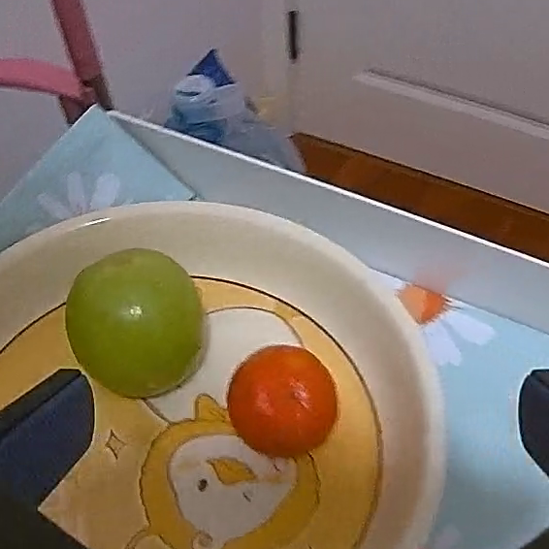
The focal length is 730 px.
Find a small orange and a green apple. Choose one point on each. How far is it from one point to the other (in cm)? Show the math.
Small orange: pixel (282, 405), depth ≈ 23.2 cm
Green apple: pixel (132, 313), depth ≈ 24.5 cm
Offset across the image ≈ 6.0 cm
Depth offset = 24.5 - 23.2 = 1.3 cm
Distance = √(offset across the image² + depth offset²) = √(6.0² + 1.3²) = 6.1 cm
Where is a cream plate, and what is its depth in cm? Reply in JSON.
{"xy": [164, 493], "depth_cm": 23.9}
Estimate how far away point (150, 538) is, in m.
0.23
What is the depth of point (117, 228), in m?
0.30
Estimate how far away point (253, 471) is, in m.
0.24
